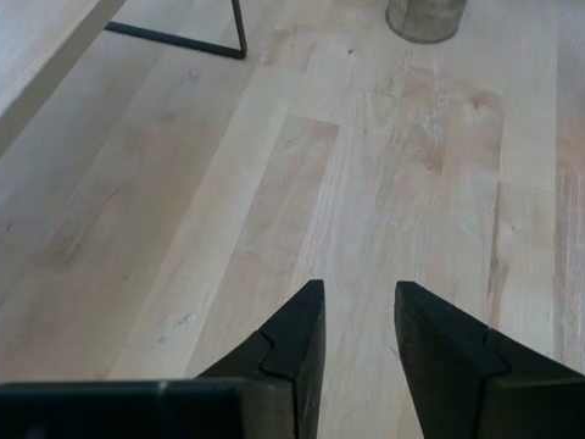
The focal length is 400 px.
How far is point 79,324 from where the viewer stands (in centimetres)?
27.6

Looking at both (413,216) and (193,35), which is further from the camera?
(193,35)

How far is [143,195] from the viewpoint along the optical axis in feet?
1.049

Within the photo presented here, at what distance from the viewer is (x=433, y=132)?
1.109ft

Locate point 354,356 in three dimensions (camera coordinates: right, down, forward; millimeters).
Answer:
(41, 91, 258)

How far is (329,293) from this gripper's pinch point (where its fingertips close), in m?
0.173

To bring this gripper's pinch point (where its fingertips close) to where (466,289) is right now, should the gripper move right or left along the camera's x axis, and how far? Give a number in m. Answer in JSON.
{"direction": "right", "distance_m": 0.107}

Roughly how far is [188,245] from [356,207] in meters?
0.131

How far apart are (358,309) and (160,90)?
26.3 cm

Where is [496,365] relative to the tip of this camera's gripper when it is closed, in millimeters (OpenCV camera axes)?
(14, 3, -49)

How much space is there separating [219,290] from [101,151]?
16.3 centimetres

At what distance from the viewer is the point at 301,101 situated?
0.358 metres

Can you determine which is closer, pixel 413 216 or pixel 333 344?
pixel 333 344

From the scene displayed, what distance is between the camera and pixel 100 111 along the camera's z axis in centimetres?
36.0

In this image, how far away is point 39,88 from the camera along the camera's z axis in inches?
7.17

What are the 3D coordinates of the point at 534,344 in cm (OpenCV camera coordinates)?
(16.5, 8.5, 25.6)

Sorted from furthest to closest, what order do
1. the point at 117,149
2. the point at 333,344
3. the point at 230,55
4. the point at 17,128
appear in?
1. the point at 230,55
2. the point at 117,149
3. the point at 333,344
4. the point at 17,128

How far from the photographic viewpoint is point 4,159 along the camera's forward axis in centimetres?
34.0

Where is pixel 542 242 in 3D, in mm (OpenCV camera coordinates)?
(192, 17, 288)

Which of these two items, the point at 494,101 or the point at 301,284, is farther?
the point at 494,101

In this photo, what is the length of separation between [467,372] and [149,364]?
0.803 feet

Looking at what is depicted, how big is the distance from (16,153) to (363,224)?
0.964 ft

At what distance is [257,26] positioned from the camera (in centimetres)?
40.4

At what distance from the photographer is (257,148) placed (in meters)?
0.336

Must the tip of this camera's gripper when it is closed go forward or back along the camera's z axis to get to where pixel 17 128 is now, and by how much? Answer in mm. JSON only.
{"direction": "forward", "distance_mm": 68}

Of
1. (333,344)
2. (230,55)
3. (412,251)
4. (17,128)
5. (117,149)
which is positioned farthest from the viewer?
(230,55)
